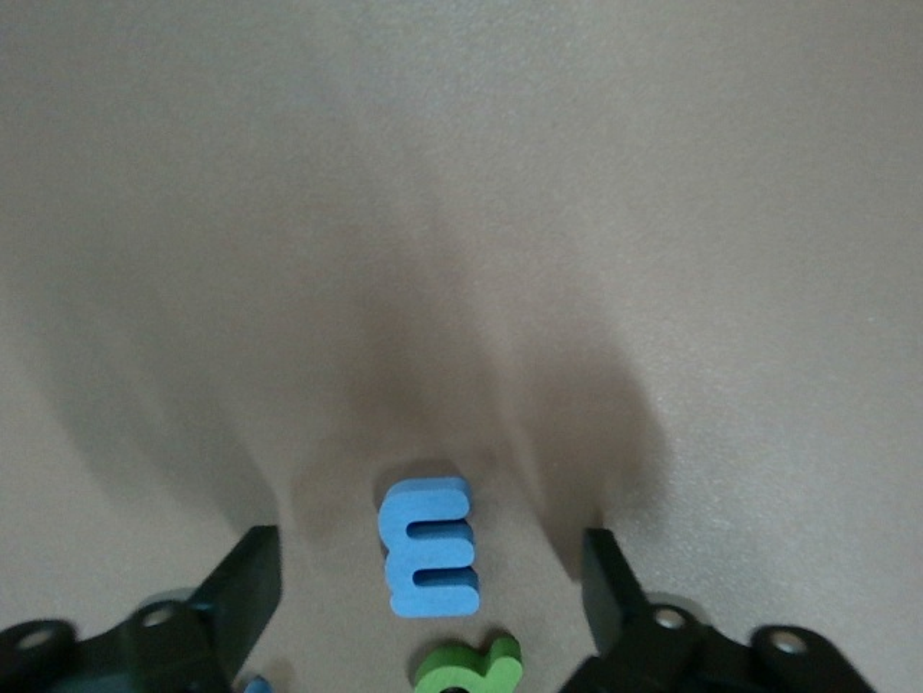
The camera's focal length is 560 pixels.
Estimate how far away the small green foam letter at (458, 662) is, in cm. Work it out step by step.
Real size ≈ 2.9 cm
Edges: (421, 662), (522, 662)
Size in the image = 522 − 421 = 101 px
Depth = focal length × real size ÷ size in the image = 560 × 2.9 ÷ 101 = 16.1 cm
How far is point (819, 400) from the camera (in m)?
0.14
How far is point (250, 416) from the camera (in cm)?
14.6
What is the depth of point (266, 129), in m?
0.13
